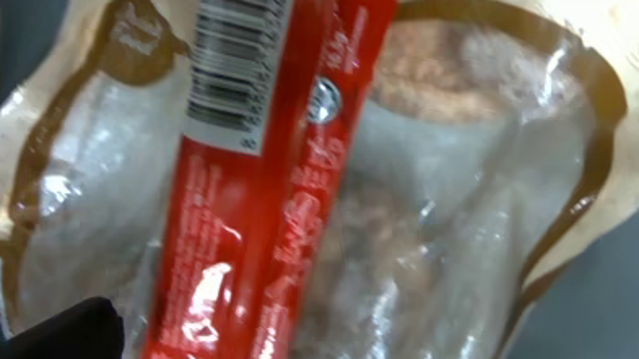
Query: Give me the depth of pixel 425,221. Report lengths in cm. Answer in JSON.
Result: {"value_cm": 10.6}
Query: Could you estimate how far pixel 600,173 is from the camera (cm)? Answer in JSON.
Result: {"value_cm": 10.4}
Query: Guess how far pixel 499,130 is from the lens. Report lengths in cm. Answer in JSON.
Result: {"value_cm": 9.9}
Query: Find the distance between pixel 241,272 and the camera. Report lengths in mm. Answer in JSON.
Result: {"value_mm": 103}
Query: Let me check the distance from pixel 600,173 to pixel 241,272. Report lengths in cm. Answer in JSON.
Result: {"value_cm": 7.5}
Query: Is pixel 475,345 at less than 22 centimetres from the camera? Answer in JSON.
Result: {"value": true}
